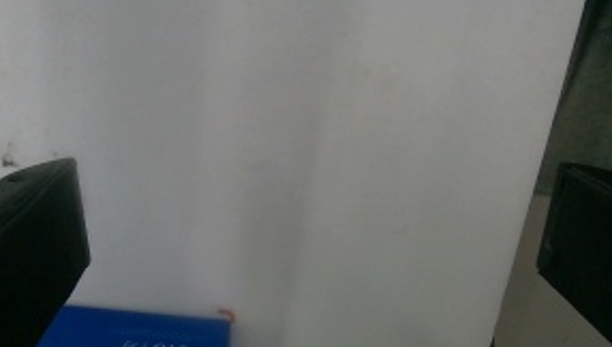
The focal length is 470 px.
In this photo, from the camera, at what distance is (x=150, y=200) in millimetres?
226

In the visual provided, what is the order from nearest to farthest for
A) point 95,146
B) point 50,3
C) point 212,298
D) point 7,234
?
point 7,234
point 50,3
point 95,146
point 212,298

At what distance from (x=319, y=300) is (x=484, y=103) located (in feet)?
0.422

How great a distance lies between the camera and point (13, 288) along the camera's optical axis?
0.218ft

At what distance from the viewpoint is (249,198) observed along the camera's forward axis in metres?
0.228

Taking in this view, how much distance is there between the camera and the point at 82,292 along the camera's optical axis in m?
0.243

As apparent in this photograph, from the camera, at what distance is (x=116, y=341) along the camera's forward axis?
22.5cm

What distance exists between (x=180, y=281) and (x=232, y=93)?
0.105 m

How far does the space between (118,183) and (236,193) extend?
0.058m

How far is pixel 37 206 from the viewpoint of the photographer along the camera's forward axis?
2.82 inches

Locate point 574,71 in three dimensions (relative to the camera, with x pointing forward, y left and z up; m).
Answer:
(0.389, -0.214, 0.082)

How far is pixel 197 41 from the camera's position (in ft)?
0.659

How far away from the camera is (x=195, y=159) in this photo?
0.722 feet

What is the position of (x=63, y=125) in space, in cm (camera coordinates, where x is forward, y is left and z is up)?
(21.0, 11.6, 2.3)

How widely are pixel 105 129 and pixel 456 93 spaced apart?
0.536ft

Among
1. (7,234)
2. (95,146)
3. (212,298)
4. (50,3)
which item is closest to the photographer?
(7,234)

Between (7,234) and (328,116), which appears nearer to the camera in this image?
(7,234)

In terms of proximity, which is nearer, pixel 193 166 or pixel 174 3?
pixel 174 3

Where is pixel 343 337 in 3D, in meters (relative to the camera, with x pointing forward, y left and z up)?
(0.260, -0.020, -0.090)

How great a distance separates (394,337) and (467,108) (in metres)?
0.130

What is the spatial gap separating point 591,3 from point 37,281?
16.96 inches

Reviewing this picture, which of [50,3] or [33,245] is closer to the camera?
[33,245]

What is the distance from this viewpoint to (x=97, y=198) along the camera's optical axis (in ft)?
0.737
